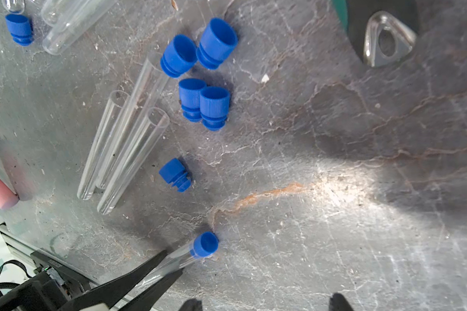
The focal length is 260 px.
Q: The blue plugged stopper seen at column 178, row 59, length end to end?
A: about 2 cm
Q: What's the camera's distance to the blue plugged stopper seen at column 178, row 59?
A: about 14 cm
